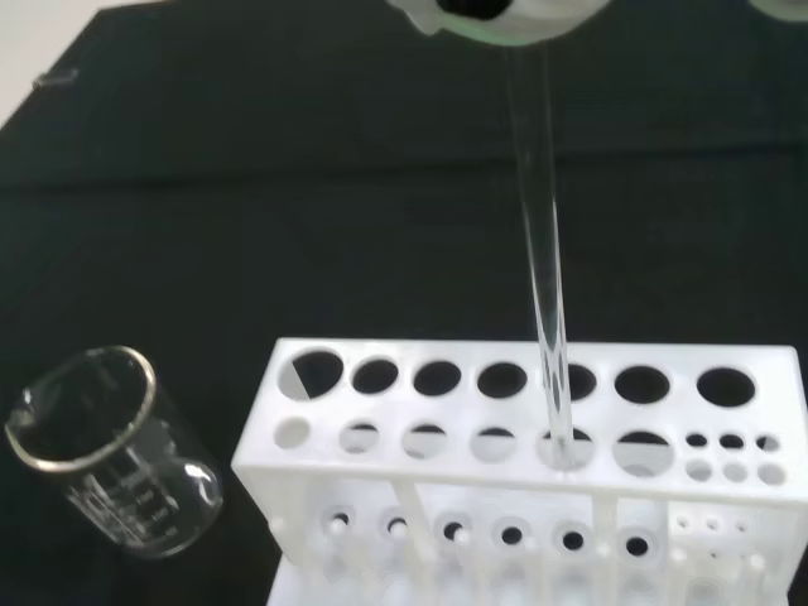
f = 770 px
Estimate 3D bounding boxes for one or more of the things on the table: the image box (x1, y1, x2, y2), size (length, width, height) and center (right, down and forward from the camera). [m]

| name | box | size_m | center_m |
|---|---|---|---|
| clear glass beaker | [5, 346, 222, 558] | [0.069, 0.066, 0.096] | [-0.139, 0.079, 0.392] |

